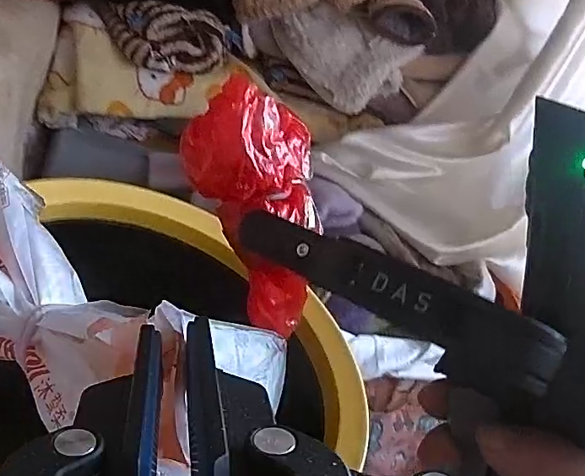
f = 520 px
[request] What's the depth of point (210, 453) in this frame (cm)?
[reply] around 8.1 cm
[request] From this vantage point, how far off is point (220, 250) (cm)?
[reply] around 37.6 cm
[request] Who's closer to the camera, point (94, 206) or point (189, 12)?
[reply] point (94, 206)
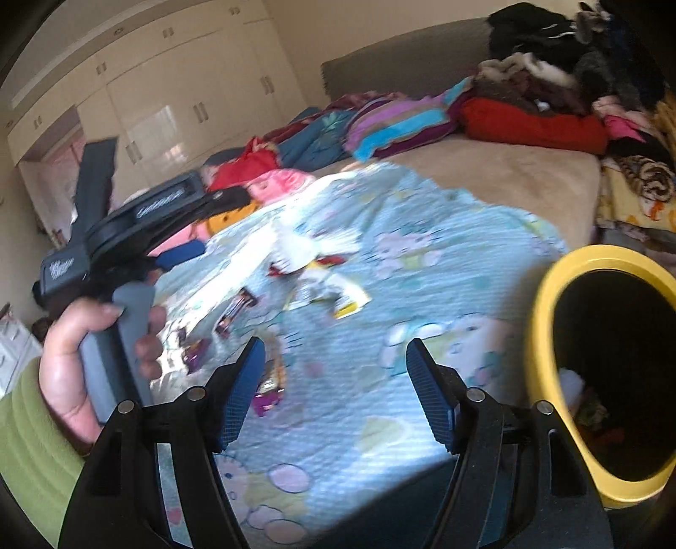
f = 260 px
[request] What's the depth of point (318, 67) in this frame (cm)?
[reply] around 205.2 cm
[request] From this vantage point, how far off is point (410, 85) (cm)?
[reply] around 128.7 cm
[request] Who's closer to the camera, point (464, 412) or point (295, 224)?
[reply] point (464, 412)
